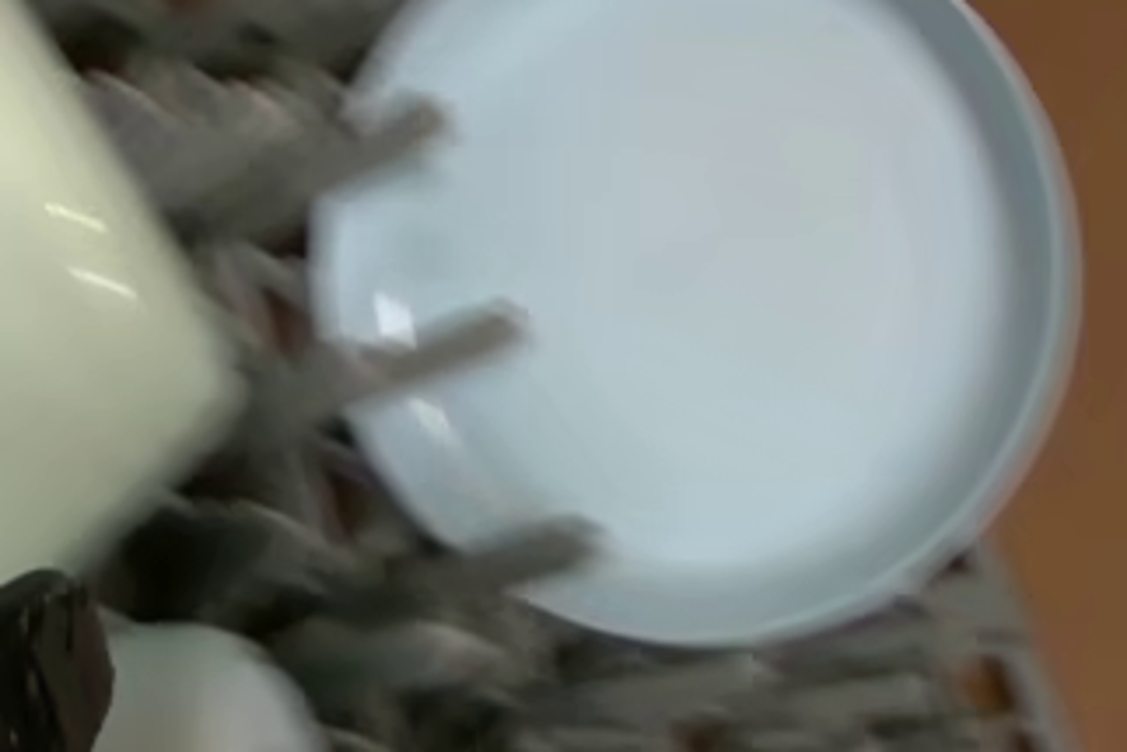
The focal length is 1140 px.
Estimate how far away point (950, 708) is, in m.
0.48
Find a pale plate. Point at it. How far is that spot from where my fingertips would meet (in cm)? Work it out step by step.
Where the fingertips would meet: at (627, 631), depth ~ 9.5 cm
Pale plate: at (747, 180), depth ~ 29.8 cm
Forward = object depth - fingertip depth = 29.8 - 9.5 = 20.3 cm
Right of the fingertips ~ 3.1 cm
Down from the fingertips ~ -4.4 cm
Distance = sqrt(forward**2 + right**2 + down**2) = sqrt(20.3**2 + 3.1**2 + (-4.4)**2) = 21.0 cm
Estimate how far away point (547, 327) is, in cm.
30.4
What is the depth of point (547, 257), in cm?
30.5
